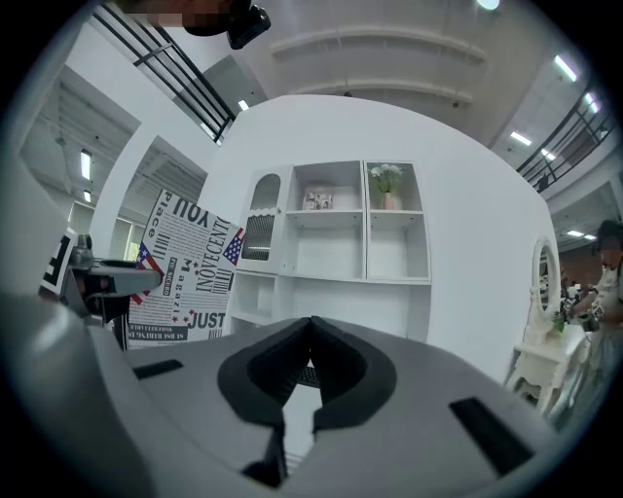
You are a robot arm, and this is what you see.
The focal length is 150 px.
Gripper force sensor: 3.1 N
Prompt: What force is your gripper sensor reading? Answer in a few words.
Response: 3.1 N

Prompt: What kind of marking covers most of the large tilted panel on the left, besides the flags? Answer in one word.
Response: Text

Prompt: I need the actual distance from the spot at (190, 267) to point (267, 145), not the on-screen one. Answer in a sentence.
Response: A straight line from the spot at (190, 267) to point (267, 145) would be 58.6 inches long.

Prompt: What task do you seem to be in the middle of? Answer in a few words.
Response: Unclear; gripper facing white shelves

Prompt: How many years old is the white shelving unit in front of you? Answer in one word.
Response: Unknown

